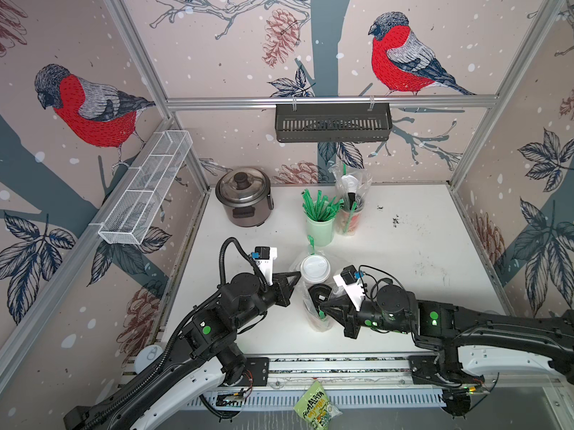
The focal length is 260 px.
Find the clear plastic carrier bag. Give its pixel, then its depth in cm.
(352, 183), 99.2 cm
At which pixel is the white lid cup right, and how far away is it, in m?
(351, 182), 0.996 m
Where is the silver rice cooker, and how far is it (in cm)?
(246, 197), 93.9 cm
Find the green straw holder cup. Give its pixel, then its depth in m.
(323, 230), 0.964 m
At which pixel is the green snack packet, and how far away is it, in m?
(314, 404), 0.695 m
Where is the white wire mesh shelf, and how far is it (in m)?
(168, 148), 0.931 m
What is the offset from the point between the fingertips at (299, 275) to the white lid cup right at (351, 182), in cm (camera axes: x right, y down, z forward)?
17.9, -27.9, 29.0
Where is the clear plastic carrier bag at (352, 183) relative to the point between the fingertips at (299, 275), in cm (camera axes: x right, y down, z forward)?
18.4, -27.5, 28.6
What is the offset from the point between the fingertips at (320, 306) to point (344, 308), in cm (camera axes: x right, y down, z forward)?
5.1, -1.8, -5.5
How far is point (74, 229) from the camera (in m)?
0.62
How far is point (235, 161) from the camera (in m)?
1.18
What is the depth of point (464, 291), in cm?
90.8
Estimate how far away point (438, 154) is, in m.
1.17
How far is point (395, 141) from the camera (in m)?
1.10
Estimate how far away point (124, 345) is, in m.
0.76
